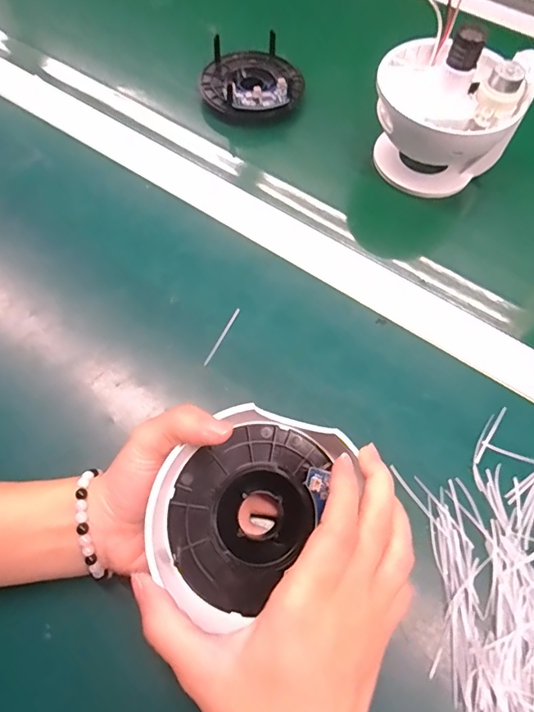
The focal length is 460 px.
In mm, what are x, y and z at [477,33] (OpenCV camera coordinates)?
(155, -238, 339)

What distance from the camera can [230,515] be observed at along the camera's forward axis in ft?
0.82

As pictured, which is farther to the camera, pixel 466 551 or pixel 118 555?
pixel 466 551

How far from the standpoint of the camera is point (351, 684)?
19.3cm

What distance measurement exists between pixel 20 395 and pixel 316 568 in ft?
0.75

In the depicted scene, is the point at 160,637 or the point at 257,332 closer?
the point at 160,637

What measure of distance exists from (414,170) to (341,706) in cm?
42.2

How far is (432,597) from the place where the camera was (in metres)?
0.27

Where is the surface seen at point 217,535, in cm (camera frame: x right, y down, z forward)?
(-2.7, 9.6, 24.7)

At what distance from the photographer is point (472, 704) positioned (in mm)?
243

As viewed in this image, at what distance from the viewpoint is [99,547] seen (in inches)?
9.18

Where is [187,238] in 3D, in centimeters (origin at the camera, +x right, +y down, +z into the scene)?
(-6.5, -9.6, 37.7)

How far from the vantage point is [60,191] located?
0.39 m

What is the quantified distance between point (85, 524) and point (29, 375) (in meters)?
0.13

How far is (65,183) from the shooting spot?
1.301ft

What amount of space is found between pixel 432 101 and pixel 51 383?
0.36 metres

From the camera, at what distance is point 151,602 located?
0.673 ft

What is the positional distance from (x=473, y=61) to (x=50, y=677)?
493mm

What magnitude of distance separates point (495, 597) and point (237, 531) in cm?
15.4

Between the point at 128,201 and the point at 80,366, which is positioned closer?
the point at 80,366

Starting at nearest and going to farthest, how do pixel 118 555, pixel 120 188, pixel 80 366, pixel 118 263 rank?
pixel 118 555 < pixel 80 366 < pixel 118 263 < pixel 120 188

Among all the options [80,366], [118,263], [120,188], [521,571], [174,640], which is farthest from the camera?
[120,188]

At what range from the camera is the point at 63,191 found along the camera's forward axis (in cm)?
39.1
